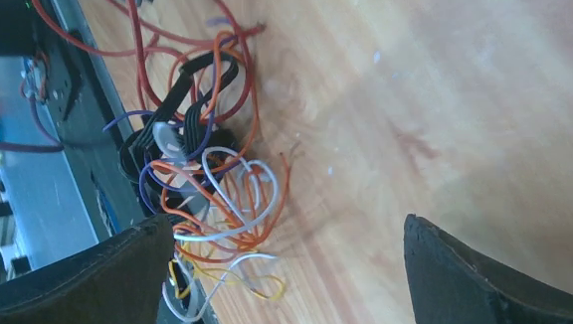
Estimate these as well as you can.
Q: Say the depth of pixel (471,288). Answer in cm. Round it. Don't use digits.
A: Nine centimetres
Q: Need depth of pixel (555,247) from the camera. Answer in cm. Round it. Don't use digits.
A: Thirteen centimetres
Q: Can you tell how far pixel (21,165) is from the camera? Answer in cm. Round it. Don't use digits.
A: Sixty-five centimetres
Q: Looking at this photo, would you say pixel (73,81) is nearer to the camera than pixel (478,64)? Reply YES or NO.
A: NO
Q: How much distance separates the camera from pixel (427,153)? Answer in cm. Round it. Don't use digits.
A: Fifteen centimetres
Q: Distance, pixel (178,128) to pixel (471,288)? Answer in cm. Round it. Don't use digits.
A: Eighteen centimetres
Q: Depth reading at pixel (178,128)? Answer in cm. Round it. Don't use digits.
A: Twenty-three centimetres
